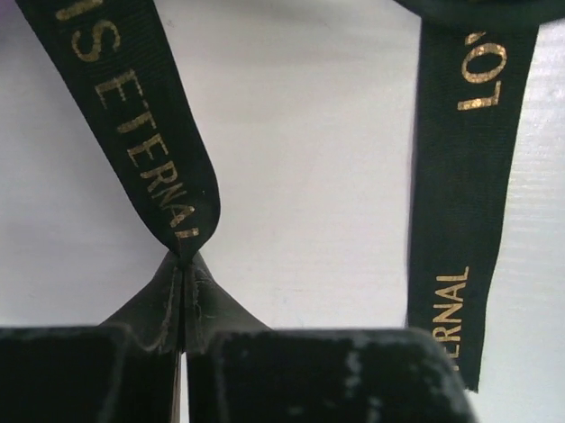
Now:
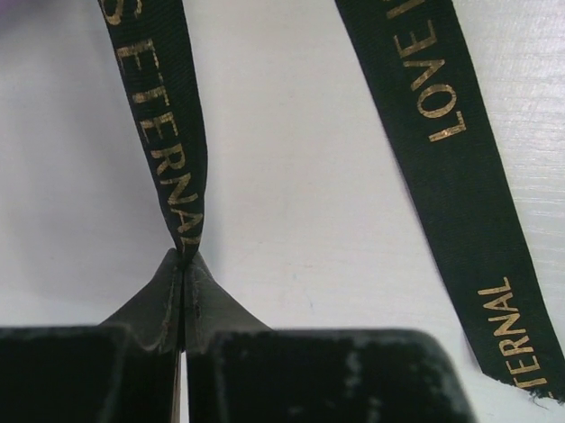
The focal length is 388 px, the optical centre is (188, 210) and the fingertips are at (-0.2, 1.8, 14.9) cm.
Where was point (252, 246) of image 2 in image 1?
[236, 260]
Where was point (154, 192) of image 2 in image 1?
[130, 205]
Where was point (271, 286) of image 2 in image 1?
[255, 296]
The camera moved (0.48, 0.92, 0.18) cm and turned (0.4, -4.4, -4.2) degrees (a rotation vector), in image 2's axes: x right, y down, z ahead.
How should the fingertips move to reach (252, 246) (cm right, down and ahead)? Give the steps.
Match in image 1: (236, 260)
Lens distortion: small
With the camera's turn undone = (236, 260) rotated by (-0.4, 4.4, 4.2) degrees = (263, 268)
Parallax in y = 268 − 246 = 22 px
Pixels from centre = 268 − 210 = 58 px
Depth = (focal length × move down − pixels from centre × move ahead) ÷ parallax = (388 × 0.92 − 58 × 0.18) ÷ 22 = (356.96 − 10.44) ÷ 22 = 346.52 ÷ 22 = 15.8 cm
Right of the camera = (x − centre x) × depth ÷ focal length = (252 − 188) × 15.8 ÷ 388 = 2.6 cm
Down from the camera = (y − centre y) × depth ÷ focal length = (246 − 210) × 15.8 ÷ 388 = 1.5 cm
Offset = (right, down, depth) − fingertips = (2.6, 1.5, 15.8) − (-0.2, 1.8, 14.9) = (2.8, -0.3, 0.9) cm
Between the fingers? maybe
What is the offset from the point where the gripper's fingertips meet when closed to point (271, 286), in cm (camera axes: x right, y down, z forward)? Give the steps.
Match in image 1: (255, 296)
Lens distortion: small
With the camera's turn undone = (255, 296) rotated by (-0.4, 4.4, 4.2) degrees = (280, 306)
Parallax in y = 306 − 286 = 20 px
Pixels from centre = 306 − 210 = 96 px
Depth = (focal length × move down − pixels from centre × move ahead) ÷ parallax = (388 × 0.92 − 96 × 0.18) ÷ 20 = (356.96 − 17.28) ÷ 20 = 339.68 ÷ 20 = 17.0 cm
Right of the camera = (x − centre x) × depth ÷ focal length = (271 − 188) × 17.0 ÷ 388 = 3.6 cm
Down from the camera = (y − centre y) × depth ÷ focal length = (286 − 210) × 17.0 ÷ 388 = 3.3 cm
Offset = (right, down, depth) − fingertips = (3.6, 3.3, 17.0) − (-0.2, 1.8, 14.9) = (3.8, 1.5, 2.1) cm
Between the fingers? no
